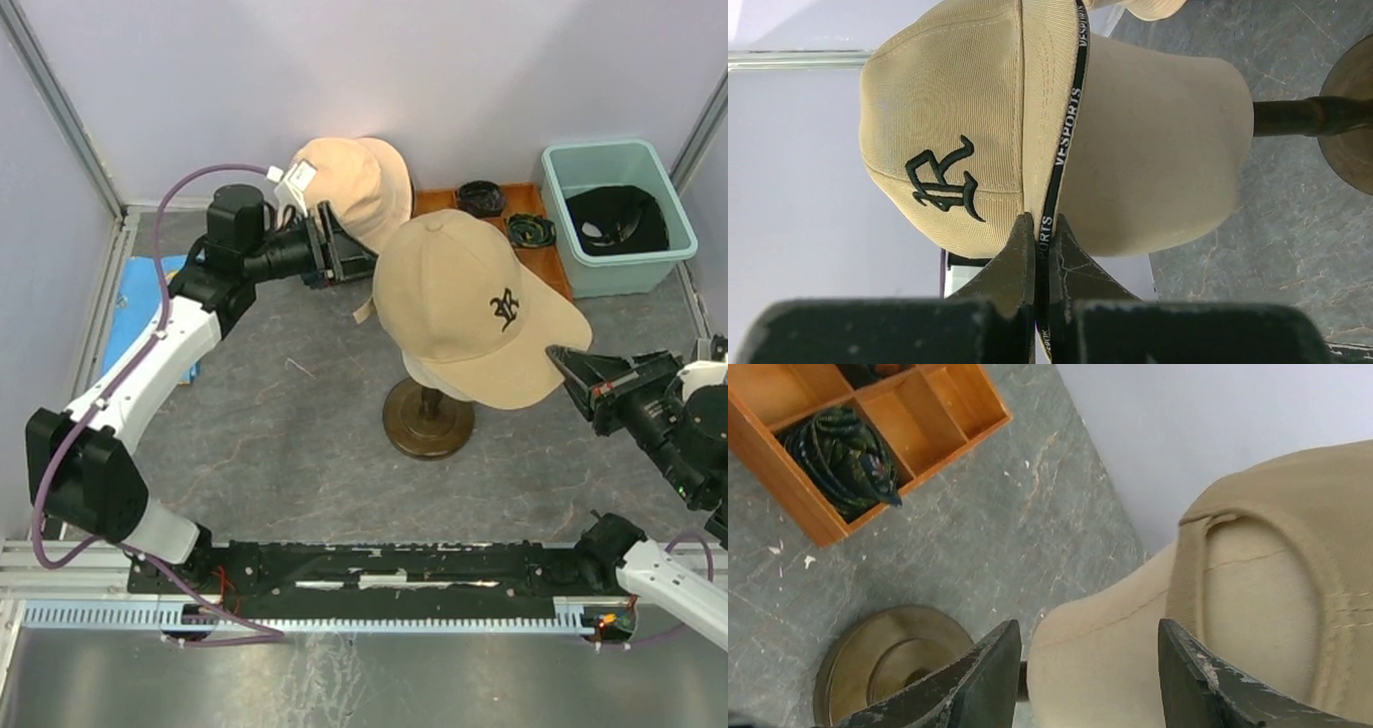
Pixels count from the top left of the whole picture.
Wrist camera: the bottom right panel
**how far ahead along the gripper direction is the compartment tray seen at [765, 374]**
approximately 269 mm

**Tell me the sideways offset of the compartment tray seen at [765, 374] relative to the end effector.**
262 mm left

